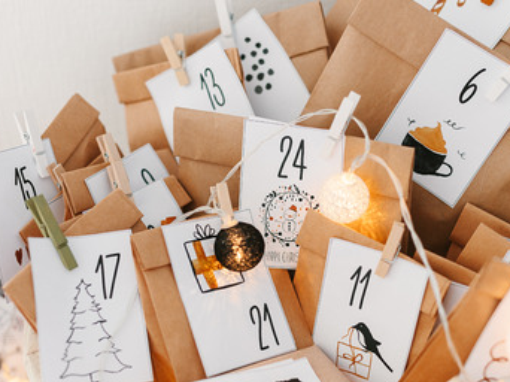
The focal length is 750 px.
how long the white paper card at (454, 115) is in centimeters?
Around 9.1 cm.
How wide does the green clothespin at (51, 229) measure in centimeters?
Around 1.0 cm.
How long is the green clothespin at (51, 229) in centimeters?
Around 4.6 cm.
